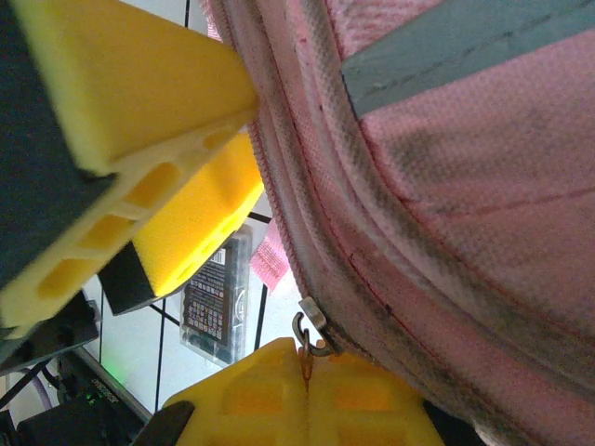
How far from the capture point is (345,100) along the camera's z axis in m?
0.065

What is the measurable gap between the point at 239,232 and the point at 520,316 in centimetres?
18.3

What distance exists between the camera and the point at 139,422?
326 millimetres

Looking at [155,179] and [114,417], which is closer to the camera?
[155,179]

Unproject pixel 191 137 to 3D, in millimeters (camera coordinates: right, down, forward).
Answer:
(-18, -15, 61)

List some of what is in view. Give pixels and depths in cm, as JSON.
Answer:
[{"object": "dark grey calculator", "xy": [216, 297], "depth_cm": 23.8}]

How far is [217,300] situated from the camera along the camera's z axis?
238 mm

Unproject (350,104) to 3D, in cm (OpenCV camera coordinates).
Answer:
(1.0, -2.2, 6.5)

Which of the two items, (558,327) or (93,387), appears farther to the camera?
(93,387)

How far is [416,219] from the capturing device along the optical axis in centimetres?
6.2

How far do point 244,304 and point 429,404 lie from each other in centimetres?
18.0

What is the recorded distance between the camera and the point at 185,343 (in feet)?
0.885

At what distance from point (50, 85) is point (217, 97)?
0.026m

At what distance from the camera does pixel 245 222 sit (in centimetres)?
22.4

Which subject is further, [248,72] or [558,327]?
[248,72]

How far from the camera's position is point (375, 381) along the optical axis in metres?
0.071

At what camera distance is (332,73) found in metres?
0.066

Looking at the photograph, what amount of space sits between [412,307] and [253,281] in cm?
16.8
